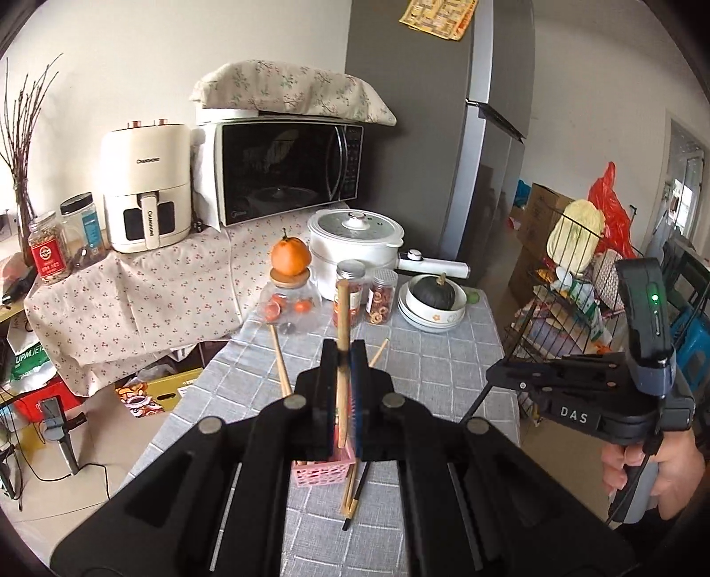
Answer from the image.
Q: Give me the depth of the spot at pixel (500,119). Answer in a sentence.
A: The distance between the lens and the spot at pixel (500,119) is 72.7 centimetres.
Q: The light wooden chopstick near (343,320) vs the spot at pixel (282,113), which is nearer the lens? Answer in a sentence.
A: Of the light wooden chopstick near (343,320) and the spot at pixel (282,113), the one in front from the camera's view is the light wooden chopstick near (343,320).
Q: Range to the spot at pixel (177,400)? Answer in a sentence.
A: The estimated depth of the spot at pixel (177,400) from the camera is 57.7 centimetres.
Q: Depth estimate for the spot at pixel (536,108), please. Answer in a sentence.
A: Looking through the camera, the spot at pixel (536,108) is about 185.5 centimetres away.
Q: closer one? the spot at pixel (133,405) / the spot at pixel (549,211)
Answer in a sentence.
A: Comparing how far the spot at pixel (133,405) and the spot at pixel (549,211) are from the camera, the nearer is the spot at pixel (133,405).
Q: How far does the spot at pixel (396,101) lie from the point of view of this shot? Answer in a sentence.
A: From the viewpoint of this photo, the spot at pixel (396,101) is 78.9 centimetres away.
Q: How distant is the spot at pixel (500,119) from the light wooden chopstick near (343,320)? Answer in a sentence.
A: The distance separating the light wooden chopstick near (343,320) and the spot at pixel (500,119) is roughly 101.1 centimetres.
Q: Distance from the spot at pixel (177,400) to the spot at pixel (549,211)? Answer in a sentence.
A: Measured point to point, the spot at pixel (549,211) and the spot at pixel (177,400) are 147.6 centimetres apart.
